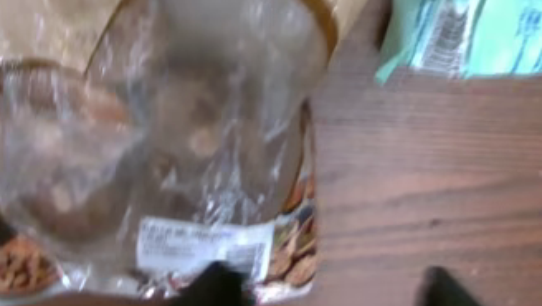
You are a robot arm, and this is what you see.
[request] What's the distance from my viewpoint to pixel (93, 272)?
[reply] ~221 millimeters
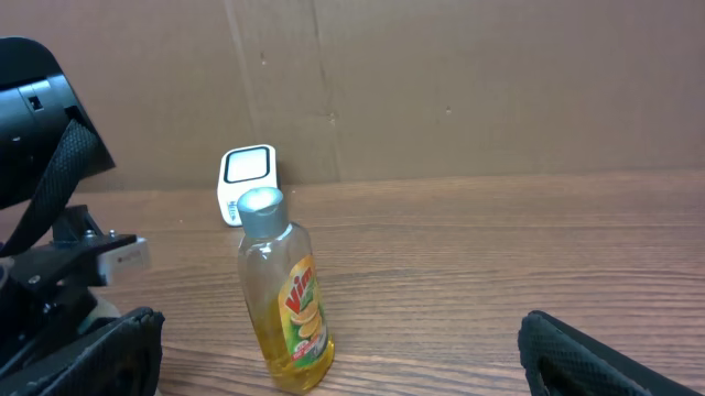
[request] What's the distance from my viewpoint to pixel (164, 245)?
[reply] ~524 millimeters
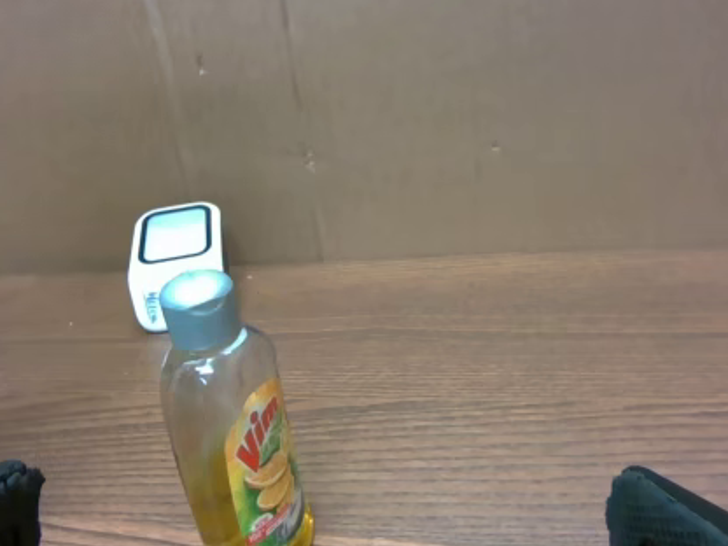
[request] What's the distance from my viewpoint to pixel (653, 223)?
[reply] ~581 millimeters
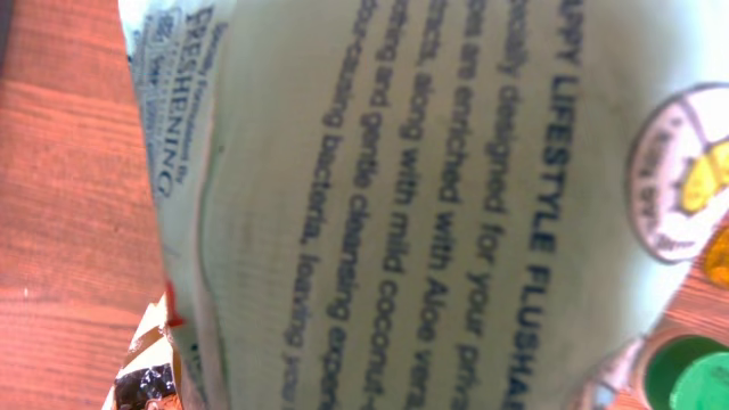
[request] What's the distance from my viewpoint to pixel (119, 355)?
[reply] ~300 millimeters
